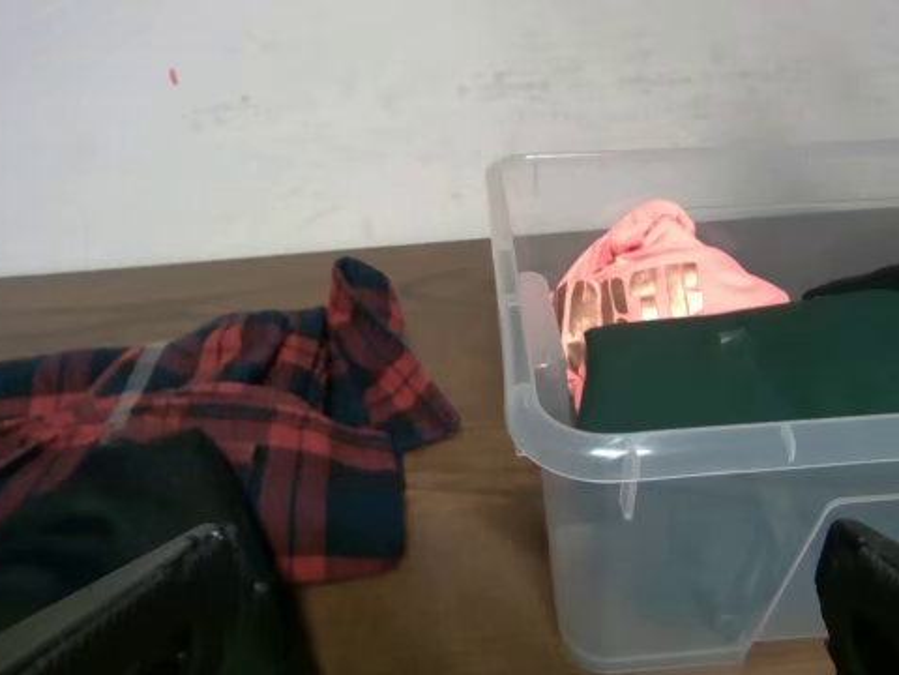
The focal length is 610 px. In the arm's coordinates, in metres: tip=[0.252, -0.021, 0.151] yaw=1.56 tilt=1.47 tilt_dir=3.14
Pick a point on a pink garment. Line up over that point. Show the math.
Pink garment: pixel (650, 274)
Going straight down, the gripper lands: below the image
Error right in the image ≈ 0.078 m
Error up in the image ≈ 0.266 m
Image right, in the arm's axes = (cos(yaw), sin(yaw)) = (cos(1.56), sin(1.56)) = (0.011, 1.000)
Image up, in the arm's axes = (-sin(yaw), cos(yaw)) = (-1.000, 0.011)
Move = error right · image right + error up · image up = 0.078 · (0.011, 1.000) + 0.266 · (-1.000, 0.011) = (-0.265, 0.081) m
Goal = tip + move = (0.252, -0.021) + (-0.265, 0.081) = (-0.013, 0.060) m
Length of the move = √((-0.265)² + 0.081²) = 0.277 m
Already lined up (within 0.02 m)? 0.277 ≥ 0.02, so no
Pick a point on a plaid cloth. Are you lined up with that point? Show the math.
Plaid cloth: pixel (300, 385)
Going straight down, the gripper lands: below the image
Error right in the image ≈ -0.121 m
Error up in the image ≈ 0.208 m
Image right, in the arm's axes = (cos(yaw), sin(yaw)) = (cos(1.56), sin(1.56)) = (0.011, 1.000)
Image up, in the arm's axes = (-sin(yaw), cos(yaw)) = (-1.000, 0.011)
Move = error right · image right + error up · image up = -0.121 · (0.011, 1.000) + 0.208 · (-1.000, 0.011) = (-0.209, -0.119) m
Goal = tip + move = (0.252, -0.021) + (-0.209, -0.119) = (0.043, -0.140) m
Length of the move = √((-0.209)² + (-0.119)²) = 0.241 m
Lined up (within 0.02 m)? 0.241 ≥ 0.02, so no
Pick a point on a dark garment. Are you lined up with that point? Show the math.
Dark garment: pixel (858, 353)
Going straight down, the gripper lands: below the image
Error right in the image ≈ 0.153 m
Error up in the image ≈ 0.166 m
Image right, in the arm's axes = (cos(yaw), sin(yaw)) = (cos(1.56), sin(1.56)) = (0.011, 1.000)
Image up, in the arm's axes = (-sin(yaw), cos(yaw)) = (-1.000, 0.011)
Move = error right · image right + error up · image up = 0.153 · (0.011, 1.000) + 0.166 · (-1.000, 0.011) = (-0.164, 0.155) m
Goal = tip + move = (0.252, -0.021) + (-0.164, 0.155) = (0.088, 0.134) m
Length of the move = √((-0.164)² + 0.155²) = 0.226 m
Lined up (within 0.02 m)? 0.226 ≥ 0.02, so no
